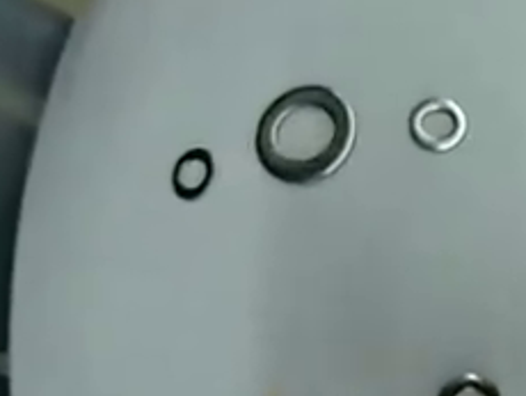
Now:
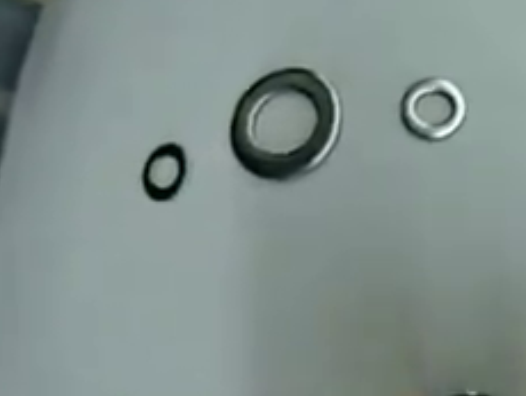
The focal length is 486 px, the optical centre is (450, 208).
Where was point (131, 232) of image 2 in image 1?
[158, 229]
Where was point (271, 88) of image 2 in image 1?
[292, 102]
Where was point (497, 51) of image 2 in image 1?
[496, 74]
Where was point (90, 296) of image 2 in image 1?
[114, 288]
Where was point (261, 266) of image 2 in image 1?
[280, 262]
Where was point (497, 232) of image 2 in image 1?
[494, 234]
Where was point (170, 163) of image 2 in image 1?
[198, 166]
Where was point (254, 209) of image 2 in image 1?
[276, 210]
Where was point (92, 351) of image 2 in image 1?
[113, 339]
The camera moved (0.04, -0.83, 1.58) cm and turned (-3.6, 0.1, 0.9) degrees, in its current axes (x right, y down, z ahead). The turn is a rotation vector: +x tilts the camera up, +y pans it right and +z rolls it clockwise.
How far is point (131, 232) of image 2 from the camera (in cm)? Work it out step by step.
In image 1: (158, 229)
Lens distortion: too large to triangulate
Depth by eye ≈ 13.5 cm
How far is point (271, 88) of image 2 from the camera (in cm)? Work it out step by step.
In image 1: (292, 102)
Lens distortion: too large to triangulate
Depth by eye ≈ 14.3 cm
